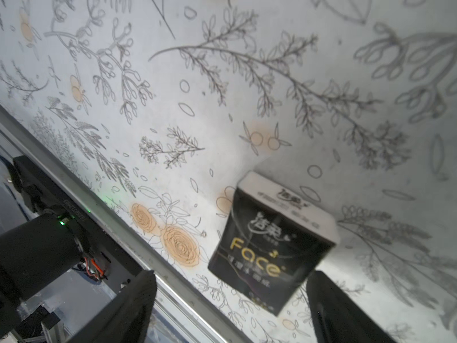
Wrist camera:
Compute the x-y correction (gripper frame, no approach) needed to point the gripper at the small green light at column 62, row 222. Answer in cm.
left 17.8 centimeters, then down 4.6 centimeters
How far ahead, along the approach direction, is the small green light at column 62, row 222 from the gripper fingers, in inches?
3.7 inches
